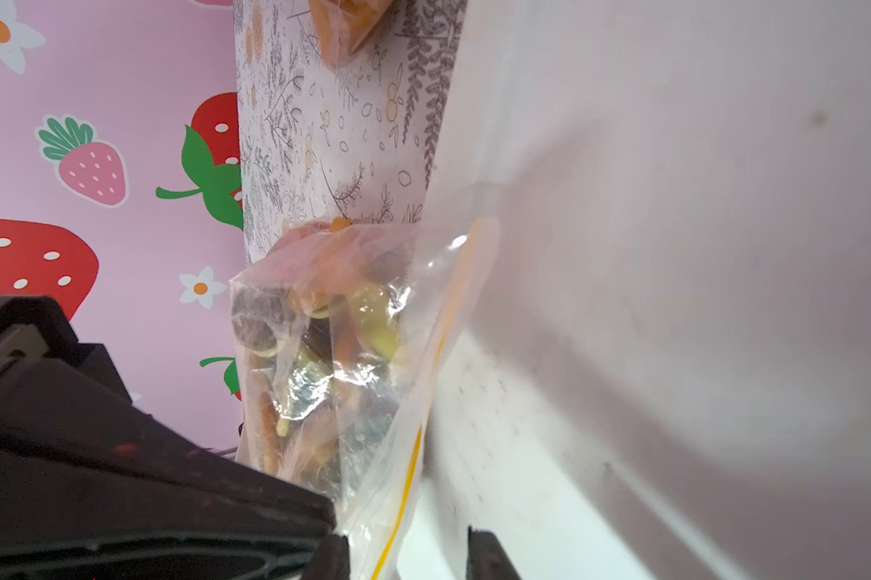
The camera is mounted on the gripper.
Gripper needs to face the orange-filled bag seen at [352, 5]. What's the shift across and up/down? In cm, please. 1.9 cm left, then 11.5 cm up
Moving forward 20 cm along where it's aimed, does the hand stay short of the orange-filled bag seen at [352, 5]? no
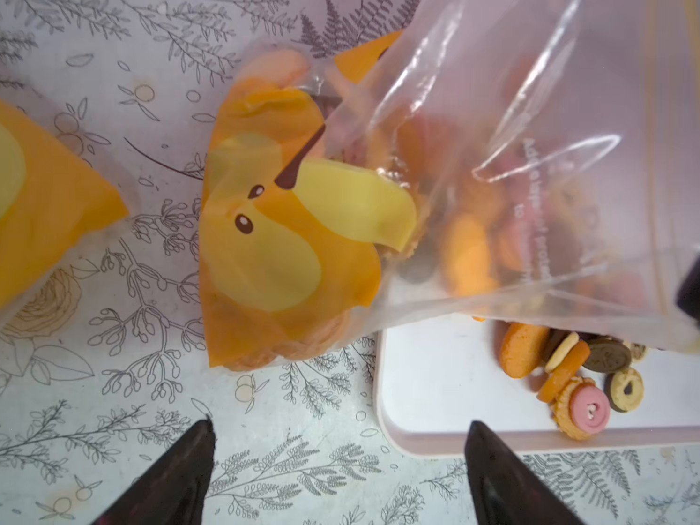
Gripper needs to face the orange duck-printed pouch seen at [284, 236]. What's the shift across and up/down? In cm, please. 2.0 cm left, then 4.4 cm up
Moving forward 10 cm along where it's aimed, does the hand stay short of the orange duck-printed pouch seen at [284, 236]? no
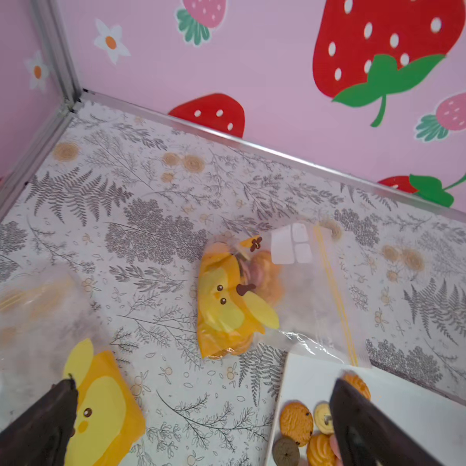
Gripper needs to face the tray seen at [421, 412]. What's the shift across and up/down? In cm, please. 27.6 cm right, then 24.4 cm down
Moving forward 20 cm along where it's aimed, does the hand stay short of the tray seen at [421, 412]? no
